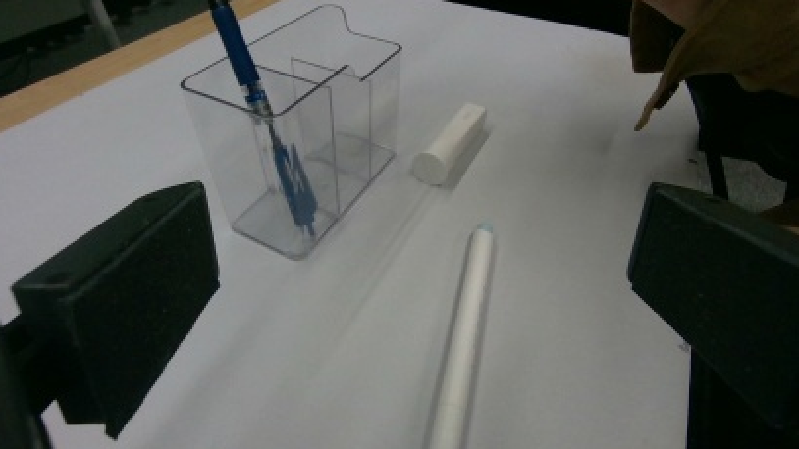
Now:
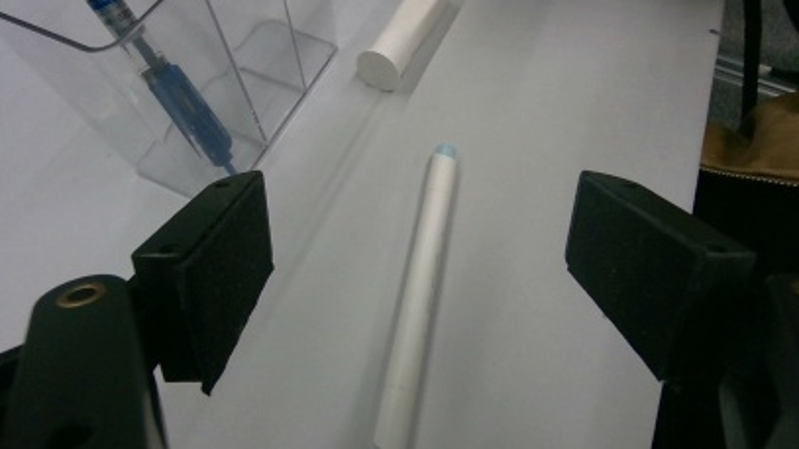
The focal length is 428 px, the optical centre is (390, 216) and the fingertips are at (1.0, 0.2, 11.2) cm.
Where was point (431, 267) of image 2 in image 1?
[477, 311]
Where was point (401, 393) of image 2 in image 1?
[454, 409]
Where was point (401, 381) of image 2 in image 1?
[454, 400]
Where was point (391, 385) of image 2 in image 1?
[445, 403]
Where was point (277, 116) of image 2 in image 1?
[347, 197]
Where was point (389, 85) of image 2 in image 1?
[438, 180]
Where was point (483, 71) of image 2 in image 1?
[512, 176]
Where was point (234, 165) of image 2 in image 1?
[314, 227]
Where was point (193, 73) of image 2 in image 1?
[302, 152]
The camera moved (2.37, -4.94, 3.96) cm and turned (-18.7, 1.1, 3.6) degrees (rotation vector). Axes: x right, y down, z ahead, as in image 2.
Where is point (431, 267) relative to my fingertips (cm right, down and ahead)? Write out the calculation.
Same point in image 1: (477, 311)
Lens distortion: small
Corrected for the turn = (477, 311) rotated by (18.7, -1.1, -3.6) degrees = (468, 164)
Disparity in y = 164 − 267 = -103 px
Pixels from centre = 164 − 216 = -52 px
Depth = (focal length × move down − pixels from centre × move ahead) ÷ disparity = (428 × (-4.94) − (-52) × 3.96) ÷ (-103) = (-2114.32 − (-205.92)) ÷ (-103) = -1908.4 ÷ (-103) = 18.5 cm
Right of the camera = (x − centre x) × depth ÷ focal length = (431 − 390) × 18.5 ÷ 428 = 1.8 cm
Down from the camera = (y − centre y) × depth ÷ focal length = (267 − 216) × 18.5 ÷ 428 = 2.2 cm
Offset = (right, down, depth) − fingertips = (1.8, 2.2, 18.5) − (1.0, 0.2, 11.2) = (0.8, 2.0, 7.3) cm
Between the fingers? no
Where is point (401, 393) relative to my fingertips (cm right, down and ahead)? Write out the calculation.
Same point in image 1: (454, 409)
Lens distortion: small
Corrected for the turn = (454, 409) rotated by (18.7, -1.1, -3.6) degrees = (447, 254)
Disparity in y = 254 − 393 = -139 px
Pixels from centre = 254 − 216 = 38 px
Depth = (focal length × move down − pixels from centre × move ahead) ÷ disparity = (428 × (-4.94) − 38 × 3.96) ÷ (-139) = (-2114.32 − 150.48) ÷ (-139) = -2264.8 ÷ (-139) = 16.3 cm
Right of the camera = (x − centre x) × depth ÷ focal length = (401 − 390) × 16.3 ÷ 428 = 0.4 cm
Down from the camera = (y − centre y) × depth ÷ focal length = (393 − 216) × 16.3 ÷ 428 = 6.7 cm
Offset = (right, down, depth) − fingertips = (0.4, 6.7, 16.3) − (1.0, 0.2, 11.2) = (-0.6, 6.5, 5.1) cm
Between the fingers? no
